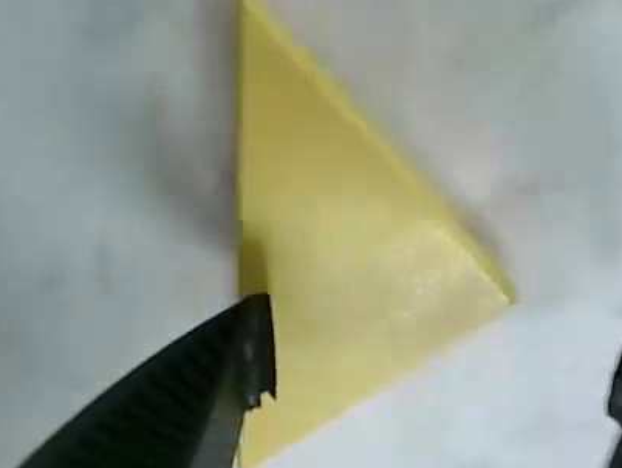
**Question:** What depth does the camera see the yellow triangle near column 339, row 236 at, in centimetres?
**Answer:** 12.2 cm.

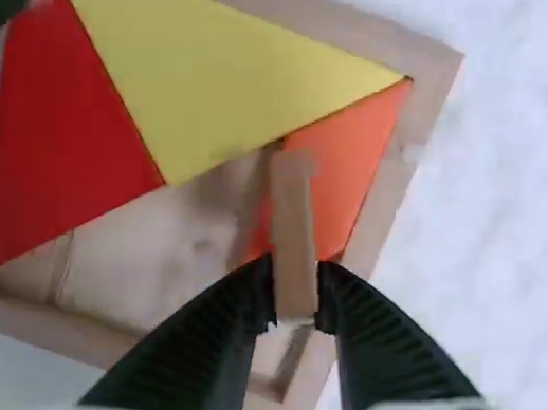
**Question:** What depth does the camera see the tray near column 418, row 130 at, in centimetres?
**Answer:** 12.1 cm.

